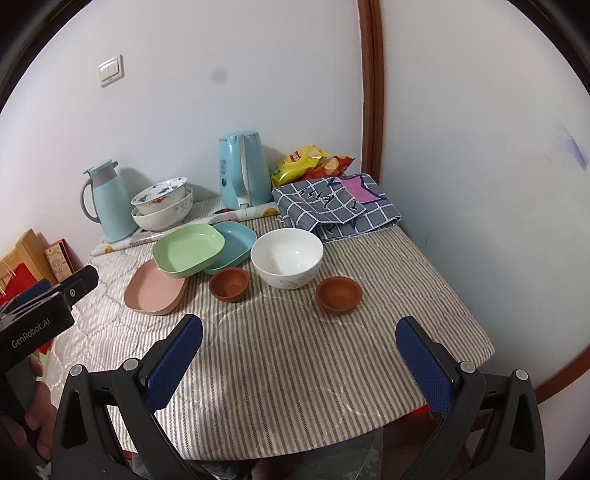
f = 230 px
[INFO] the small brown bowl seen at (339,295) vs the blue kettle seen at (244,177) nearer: The small brown bowl.
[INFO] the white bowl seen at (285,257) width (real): 117 mm.
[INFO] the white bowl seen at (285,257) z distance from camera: 423 mm.
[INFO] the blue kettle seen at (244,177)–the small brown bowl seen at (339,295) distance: 361 mm.
